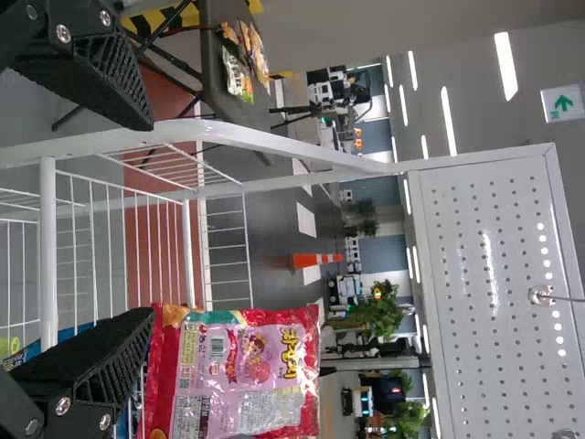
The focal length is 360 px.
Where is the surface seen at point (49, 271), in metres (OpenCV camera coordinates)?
(-0.216, 0.047, 0.312)

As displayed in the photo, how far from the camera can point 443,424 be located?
465 mm

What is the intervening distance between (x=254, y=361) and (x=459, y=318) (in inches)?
10.82

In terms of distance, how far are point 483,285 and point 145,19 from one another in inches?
84.32

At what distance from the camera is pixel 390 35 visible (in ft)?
7.309

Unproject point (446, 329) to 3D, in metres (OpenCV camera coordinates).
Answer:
(0.199, 0.149, 0.476)

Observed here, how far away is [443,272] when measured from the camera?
48.3 cm

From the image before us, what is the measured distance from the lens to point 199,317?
46.1 cm

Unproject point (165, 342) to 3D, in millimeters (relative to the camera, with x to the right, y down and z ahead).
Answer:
(-159, 152, 436)

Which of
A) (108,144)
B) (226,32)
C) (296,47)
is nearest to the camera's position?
(108,144)

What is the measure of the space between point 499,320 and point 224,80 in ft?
3.910

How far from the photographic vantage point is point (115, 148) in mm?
313

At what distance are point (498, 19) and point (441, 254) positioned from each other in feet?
7.780

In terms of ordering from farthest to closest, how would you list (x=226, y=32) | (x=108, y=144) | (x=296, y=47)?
(x=296, y=47) > (x=226, y=32) > (x=108, y=144)

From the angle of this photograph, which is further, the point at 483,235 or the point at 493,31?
the point at 493,31

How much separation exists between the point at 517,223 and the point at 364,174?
211mm

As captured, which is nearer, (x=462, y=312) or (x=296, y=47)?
(x=462, y=312)

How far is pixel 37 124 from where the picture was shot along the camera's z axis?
1402 mm

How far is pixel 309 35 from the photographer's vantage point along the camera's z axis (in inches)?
85.68

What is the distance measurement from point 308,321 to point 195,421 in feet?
0.636

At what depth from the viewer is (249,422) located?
0.447 m

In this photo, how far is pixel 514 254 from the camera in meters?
0.467

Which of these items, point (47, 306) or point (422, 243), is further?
point (422, 243)
